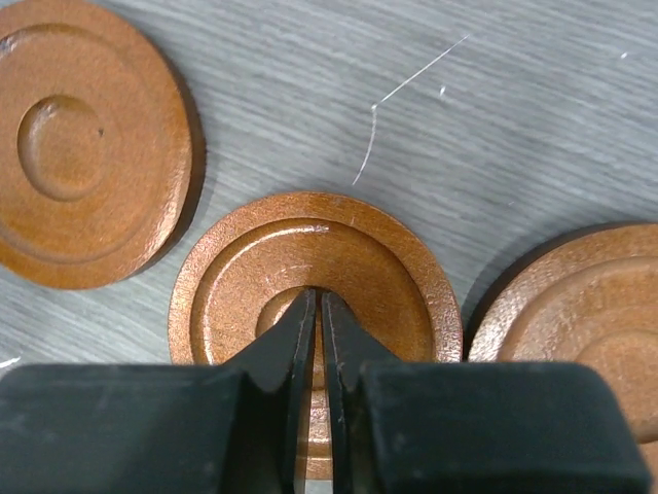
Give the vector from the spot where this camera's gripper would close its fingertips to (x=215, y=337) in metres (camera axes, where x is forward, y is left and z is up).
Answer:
(0.006, 0.039, -0.015)

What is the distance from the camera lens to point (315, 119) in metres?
0.15

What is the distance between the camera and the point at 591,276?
0.13m

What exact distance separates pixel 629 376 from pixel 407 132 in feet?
0.37

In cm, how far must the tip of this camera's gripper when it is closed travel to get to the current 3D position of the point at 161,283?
6.6

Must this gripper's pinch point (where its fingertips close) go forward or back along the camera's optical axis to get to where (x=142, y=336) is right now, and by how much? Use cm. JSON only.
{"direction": "forward", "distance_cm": 2.0}

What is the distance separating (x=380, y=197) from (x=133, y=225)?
3.69 inches

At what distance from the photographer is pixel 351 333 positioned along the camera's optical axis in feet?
0.32

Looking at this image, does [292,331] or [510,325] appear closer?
[292,331]

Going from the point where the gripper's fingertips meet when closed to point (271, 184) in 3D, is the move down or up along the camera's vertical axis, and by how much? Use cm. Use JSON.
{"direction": "up", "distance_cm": 4.3}

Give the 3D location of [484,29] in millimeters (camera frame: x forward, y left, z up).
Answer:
(134, -54, 74)

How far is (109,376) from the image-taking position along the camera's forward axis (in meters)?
0.03

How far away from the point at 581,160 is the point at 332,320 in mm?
101

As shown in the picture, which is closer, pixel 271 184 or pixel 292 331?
pixel 292 331

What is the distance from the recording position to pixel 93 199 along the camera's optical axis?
15.6cm

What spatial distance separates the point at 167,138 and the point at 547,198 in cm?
13.5

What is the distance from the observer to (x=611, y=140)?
5.21 inches

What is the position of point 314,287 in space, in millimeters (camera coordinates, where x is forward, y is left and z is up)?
(147, 3, -13)

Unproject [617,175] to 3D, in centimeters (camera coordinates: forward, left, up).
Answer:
(13.4, -9.8, 2.5)

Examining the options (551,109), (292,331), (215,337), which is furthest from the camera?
(215,337)

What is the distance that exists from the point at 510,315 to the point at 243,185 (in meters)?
0.11

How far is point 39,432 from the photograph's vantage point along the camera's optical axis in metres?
0.03

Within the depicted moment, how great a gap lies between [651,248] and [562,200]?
0.03 meters

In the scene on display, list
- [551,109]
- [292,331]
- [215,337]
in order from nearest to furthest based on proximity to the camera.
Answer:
[292,331] → [551,109] → [215,337]

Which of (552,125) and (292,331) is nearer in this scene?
(292,331)

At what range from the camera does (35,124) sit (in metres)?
0.16

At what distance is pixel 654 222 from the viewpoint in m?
0.13
